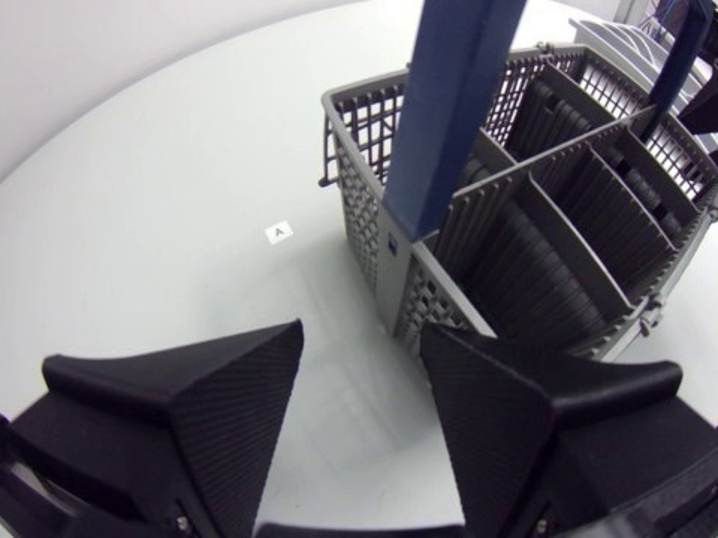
> What is the depth value of the small white label @ (x=278, y=232)?
1. 53.4 cm 2. 257.7 cm 3. 24.3 cm 4. 117.3 cm
3. 24.3 cm
> Which is nearer in depth, the point at (x=274, y=94) or the point at (x=630, y=159)?
1. the point at (x=274, y=94) 2. the point at (x=630, y=159)
2. the point at (x=630, y=159)
> is the point at (x=600, y=203) nearer to camera compared to the point at (x=259, y=423)
1. No 2. Yes
1. No
> how far away is the small white label @ (x=278, y=232) from the point at (x=395, y=452)
1. 16.9 cm 2. 7.9 cm 3. 36.3 cm
1. 16.9 cm
> So how far away from us is the point at (x=231, y=73) in this picture?
1. 18.4 cm 2. 34.6 cm
2. 34.6 cm
